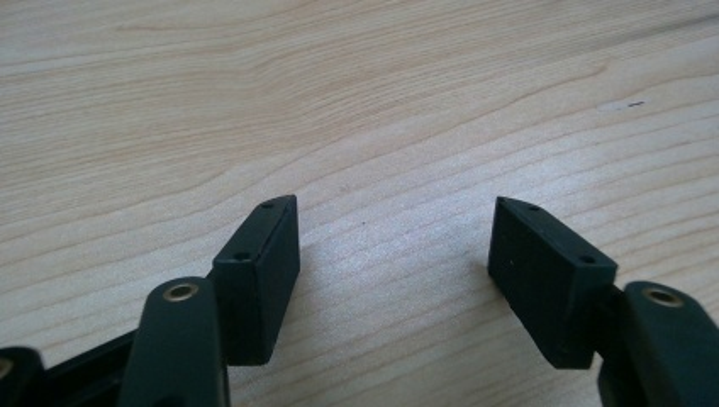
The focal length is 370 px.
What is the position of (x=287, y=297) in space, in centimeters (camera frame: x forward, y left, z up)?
(8.8, 1.7, -2.3)

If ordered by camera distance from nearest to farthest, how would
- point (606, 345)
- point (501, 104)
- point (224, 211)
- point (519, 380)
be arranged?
point (606, 345) < point (519, 380) < point (224, 211) < point (501, 104)

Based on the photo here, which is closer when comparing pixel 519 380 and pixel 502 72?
pixel 519 380

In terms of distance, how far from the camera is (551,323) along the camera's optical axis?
0.070 metres

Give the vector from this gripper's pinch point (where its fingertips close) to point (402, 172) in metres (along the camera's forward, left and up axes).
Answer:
(0.013, -0.005, 0.017)

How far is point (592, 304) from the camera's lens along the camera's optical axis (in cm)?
6.5

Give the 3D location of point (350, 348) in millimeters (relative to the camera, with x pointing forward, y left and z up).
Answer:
(97, 2, -38)

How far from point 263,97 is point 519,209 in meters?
0.104

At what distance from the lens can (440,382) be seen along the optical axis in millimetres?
92

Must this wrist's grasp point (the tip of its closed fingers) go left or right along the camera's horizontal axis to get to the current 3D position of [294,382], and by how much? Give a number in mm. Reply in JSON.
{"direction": "left", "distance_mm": 27}

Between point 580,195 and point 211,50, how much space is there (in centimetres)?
15.5

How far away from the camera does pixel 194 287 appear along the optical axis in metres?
0.067

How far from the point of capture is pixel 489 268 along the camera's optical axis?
10.7 cm

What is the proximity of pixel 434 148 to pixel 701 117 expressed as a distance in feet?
0.339

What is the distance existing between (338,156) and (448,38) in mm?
80

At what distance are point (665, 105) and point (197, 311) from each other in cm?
17.5

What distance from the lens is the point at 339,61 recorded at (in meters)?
0.153

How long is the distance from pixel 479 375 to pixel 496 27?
0.146 meters

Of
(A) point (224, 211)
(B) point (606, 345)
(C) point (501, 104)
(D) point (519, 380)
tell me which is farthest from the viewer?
(C) point (501, 104)

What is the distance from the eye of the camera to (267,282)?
0.232 ft

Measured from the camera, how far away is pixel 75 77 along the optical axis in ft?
0.486

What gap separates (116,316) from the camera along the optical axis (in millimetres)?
101

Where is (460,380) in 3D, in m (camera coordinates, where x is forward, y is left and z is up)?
(0.093, -0.026, -0.045)

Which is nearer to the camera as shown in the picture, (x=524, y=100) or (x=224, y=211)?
(x=224, y=211)

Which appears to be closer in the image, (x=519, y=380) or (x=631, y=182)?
(x=519, y=380)

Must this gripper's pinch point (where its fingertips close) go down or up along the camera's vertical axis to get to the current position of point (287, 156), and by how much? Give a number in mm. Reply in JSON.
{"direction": "up", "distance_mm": 23}

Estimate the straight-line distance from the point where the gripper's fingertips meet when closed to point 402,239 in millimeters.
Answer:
6
